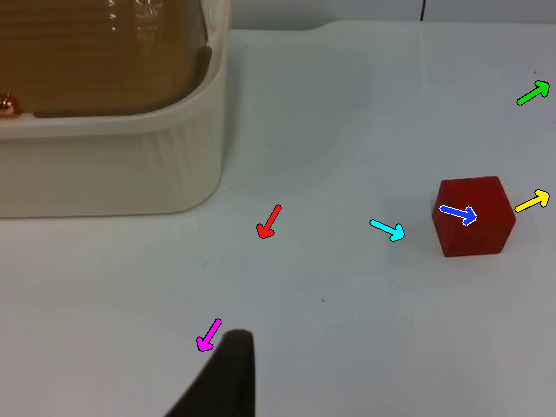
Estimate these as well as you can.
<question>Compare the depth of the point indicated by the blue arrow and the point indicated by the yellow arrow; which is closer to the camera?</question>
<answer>The closer one is the point indicated by the blue arrow.</answer>
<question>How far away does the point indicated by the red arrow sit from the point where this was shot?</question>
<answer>Approximately 491mm.</answer>
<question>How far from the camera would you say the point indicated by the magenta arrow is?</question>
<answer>The camera is 419mm from the point indicated by the magenta arrow.</answer>
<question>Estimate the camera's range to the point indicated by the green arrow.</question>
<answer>The point indicated by the green arrow sits about 622mm away.</answer>
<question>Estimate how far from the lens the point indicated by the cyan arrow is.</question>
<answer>About 485mm.</answer>
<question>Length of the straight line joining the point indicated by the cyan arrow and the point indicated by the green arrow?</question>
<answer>approx 296mm</answer>
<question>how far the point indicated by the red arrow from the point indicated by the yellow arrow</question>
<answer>Somewhere around 273mm.</answer>
